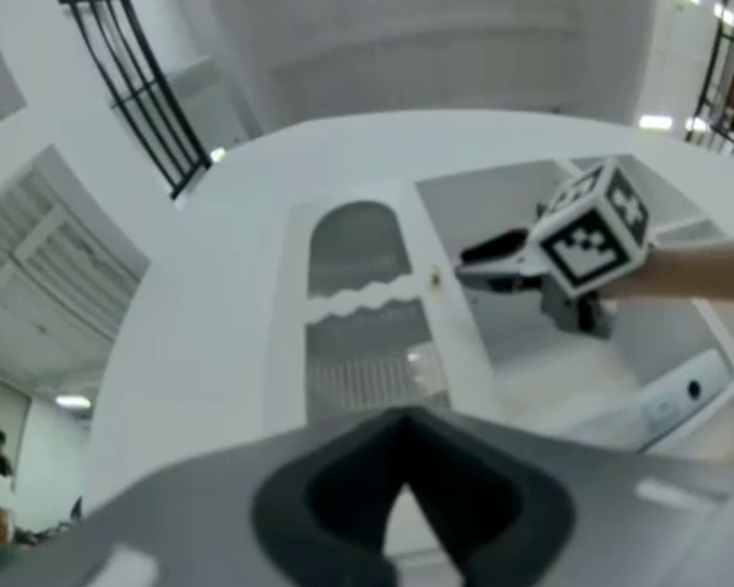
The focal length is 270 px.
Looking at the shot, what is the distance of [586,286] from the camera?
0.546ft

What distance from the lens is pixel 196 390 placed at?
69.2 centimetres

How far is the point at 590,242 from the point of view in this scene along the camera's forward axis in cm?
14.7

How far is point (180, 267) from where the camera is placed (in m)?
1.104

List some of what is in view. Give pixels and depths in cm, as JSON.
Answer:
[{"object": "door", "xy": [364, 300], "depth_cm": 40.2}]

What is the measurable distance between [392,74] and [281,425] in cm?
499.7

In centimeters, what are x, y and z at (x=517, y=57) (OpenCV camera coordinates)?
(247.9, -408.1, 311.8)

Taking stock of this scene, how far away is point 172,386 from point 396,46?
4969 mm

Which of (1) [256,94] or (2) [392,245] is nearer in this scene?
(2) [392,245]

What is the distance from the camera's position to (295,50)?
3.154 meters

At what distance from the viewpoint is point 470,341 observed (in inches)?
12.55

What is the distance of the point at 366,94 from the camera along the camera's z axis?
12.545ft

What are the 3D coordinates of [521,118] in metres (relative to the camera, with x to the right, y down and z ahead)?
(0.907, -1.056, 1.242)

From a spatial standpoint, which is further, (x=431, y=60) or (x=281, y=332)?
(x=431, y=60)

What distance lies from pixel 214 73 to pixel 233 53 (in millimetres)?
353

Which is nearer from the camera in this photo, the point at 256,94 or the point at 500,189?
the point at 500,189

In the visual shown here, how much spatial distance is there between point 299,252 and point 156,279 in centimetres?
107.1

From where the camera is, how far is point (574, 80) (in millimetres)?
3163
